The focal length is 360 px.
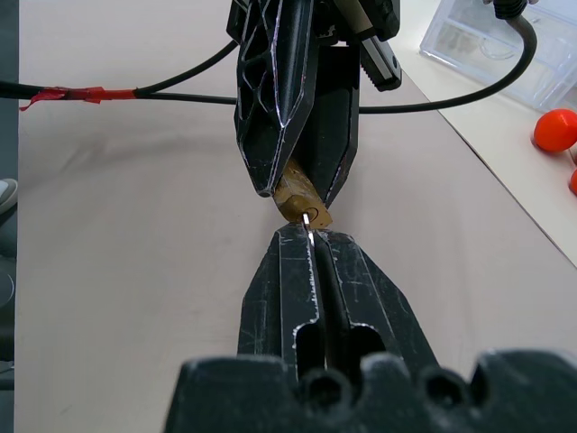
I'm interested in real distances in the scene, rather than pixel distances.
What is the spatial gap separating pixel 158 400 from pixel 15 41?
33.7 centimetres

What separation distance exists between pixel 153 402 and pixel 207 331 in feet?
0.145

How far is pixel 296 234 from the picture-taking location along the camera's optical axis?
0.087 metres

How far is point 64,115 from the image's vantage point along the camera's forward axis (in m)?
0.279

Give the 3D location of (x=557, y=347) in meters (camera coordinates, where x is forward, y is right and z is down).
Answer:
(0.235, 0.179, 0.088)

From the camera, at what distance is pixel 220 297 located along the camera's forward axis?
8.58 inches

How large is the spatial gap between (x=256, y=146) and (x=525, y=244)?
0.271 m

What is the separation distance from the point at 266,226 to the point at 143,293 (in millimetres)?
91

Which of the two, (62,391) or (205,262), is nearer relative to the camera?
(62,391)

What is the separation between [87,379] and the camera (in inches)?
7.05

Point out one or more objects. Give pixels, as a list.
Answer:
- key (306, 223)

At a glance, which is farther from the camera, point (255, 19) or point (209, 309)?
point (209, 309)

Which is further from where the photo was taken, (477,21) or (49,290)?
(477,21)

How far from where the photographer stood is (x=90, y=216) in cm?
23.3

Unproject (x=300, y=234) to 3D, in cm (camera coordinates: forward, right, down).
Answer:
(8.6, 0.3, 0.5)

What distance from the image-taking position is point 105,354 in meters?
0.188

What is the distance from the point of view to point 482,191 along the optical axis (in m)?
0.313

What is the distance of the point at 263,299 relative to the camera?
0.068 metres
